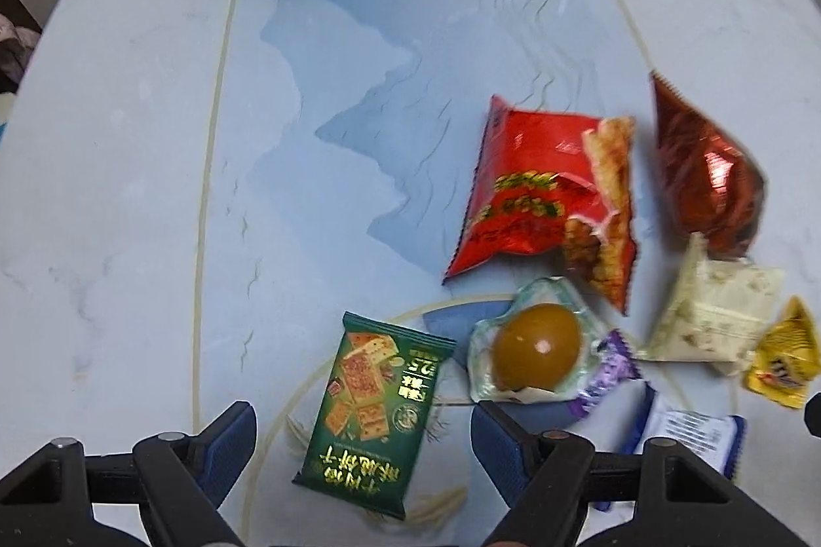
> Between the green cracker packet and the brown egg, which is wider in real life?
green cracker packet
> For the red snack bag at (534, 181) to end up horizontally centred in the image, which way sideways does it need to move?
left
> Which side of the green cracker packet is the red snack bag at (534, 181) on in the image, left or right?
right
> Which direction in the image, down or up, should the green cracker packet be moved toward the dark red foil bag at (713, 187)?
up
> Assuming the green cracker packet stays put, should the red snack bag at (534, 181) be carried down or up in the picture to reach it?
down
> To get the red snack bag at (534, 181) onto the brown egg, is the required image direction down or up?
down
